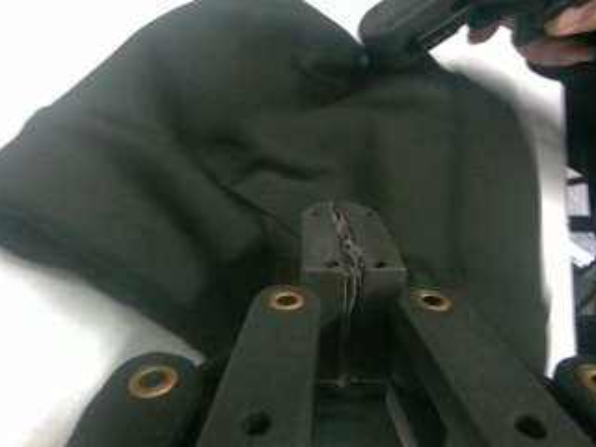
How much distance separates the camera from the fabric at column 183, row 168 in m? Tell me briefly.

I'd estimate 0.130 m.

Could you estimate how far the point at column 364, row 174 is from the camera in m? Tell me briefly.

I'd estimate 0.180 m.

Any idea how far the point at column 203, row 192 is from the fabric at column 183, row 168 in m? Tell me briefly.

Just about 0.010 m.

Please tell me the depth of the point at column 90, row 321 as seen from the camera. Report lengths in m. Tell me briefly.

About 0.121 m from the camera.

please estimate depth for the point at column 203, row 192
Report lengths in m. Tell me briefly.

That's 0.131 m.

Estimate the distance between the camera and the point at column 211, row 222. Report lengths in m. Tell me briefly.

About 0.124 m.

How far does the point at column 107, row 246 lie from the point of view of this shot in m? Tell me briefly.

Around 0.100 m.

